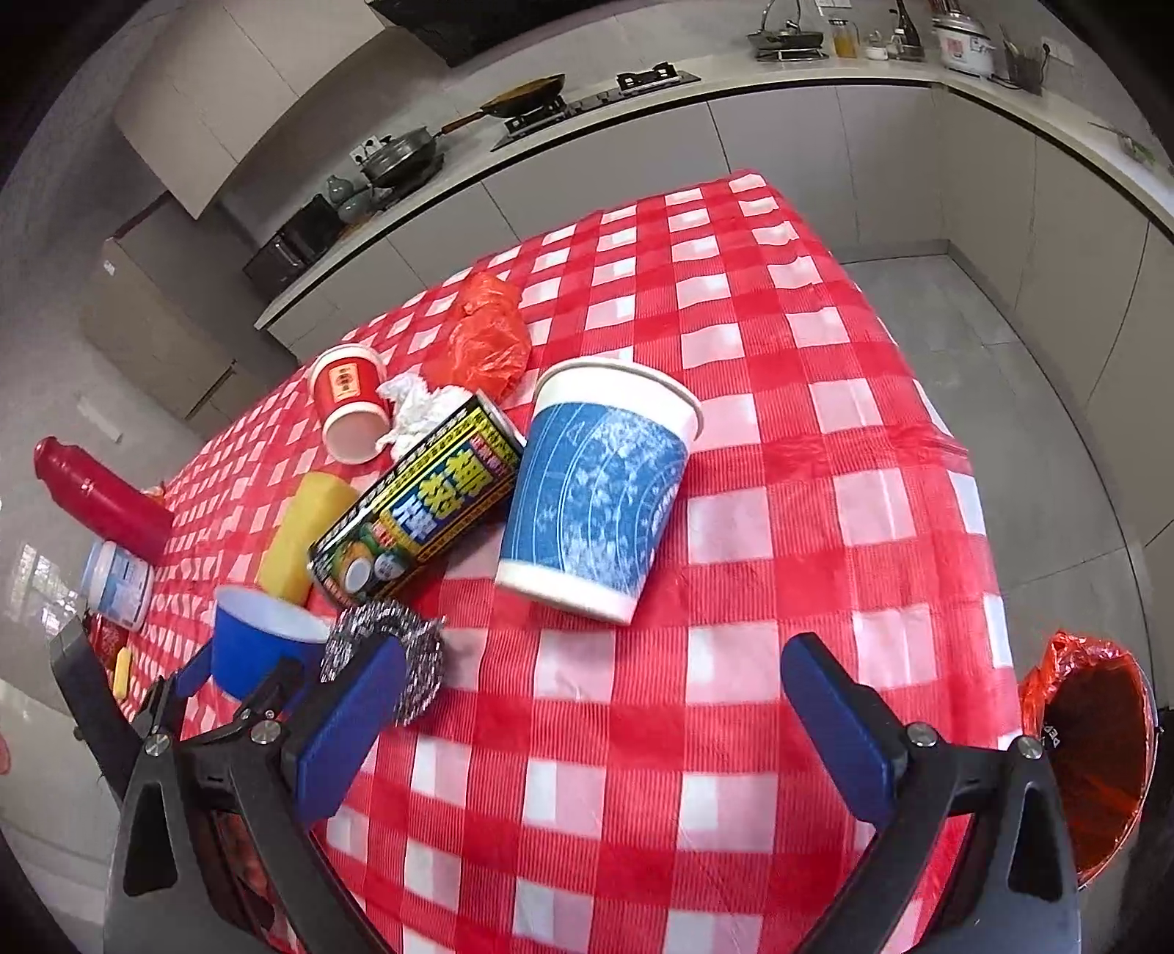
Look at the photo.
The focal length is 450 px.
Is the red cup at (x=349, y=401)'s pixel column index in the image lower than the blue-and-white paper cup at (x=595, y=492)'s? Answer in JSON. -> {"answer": "yes"}
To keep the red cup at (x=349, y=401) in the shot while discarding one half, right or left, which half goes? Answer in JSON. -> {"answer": "right"}
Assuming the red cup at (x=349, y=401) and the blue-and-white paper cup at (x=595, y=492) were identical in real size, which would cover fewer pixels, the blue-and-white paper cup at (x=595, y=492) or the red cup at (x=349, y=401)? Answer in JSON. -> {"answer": "the red cup"}
